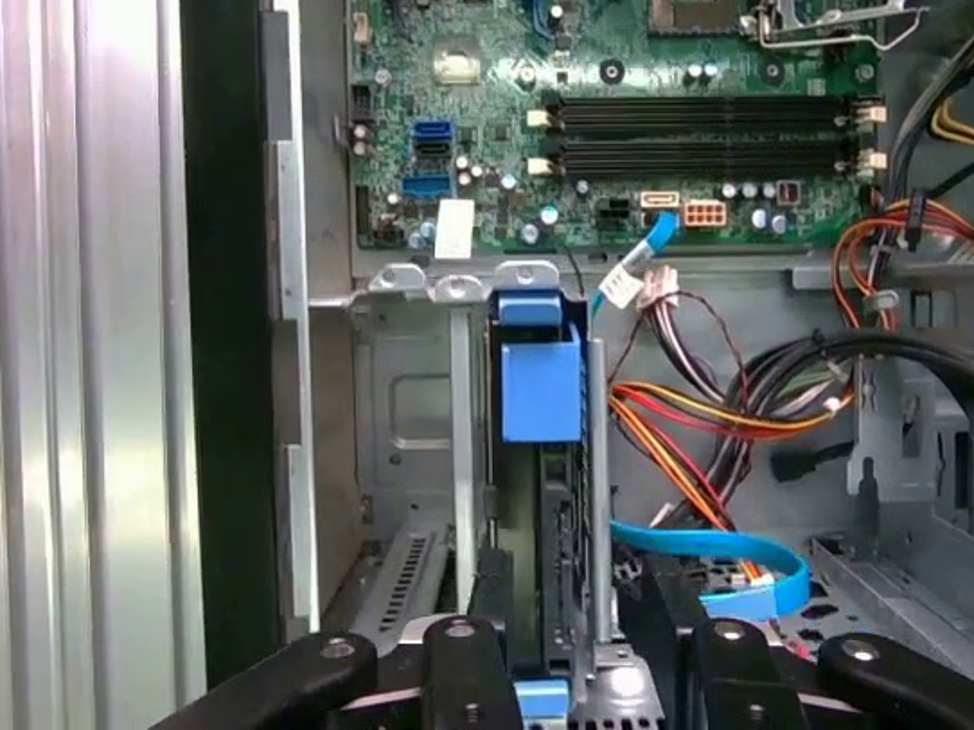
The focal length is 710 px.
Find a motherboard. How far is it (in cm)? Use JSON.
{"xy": [565, 65], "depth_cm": 32.6}
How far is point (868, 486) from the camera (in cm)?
29.6
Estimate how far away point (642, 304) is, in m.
0.328
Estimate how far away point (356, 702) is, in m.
0.097
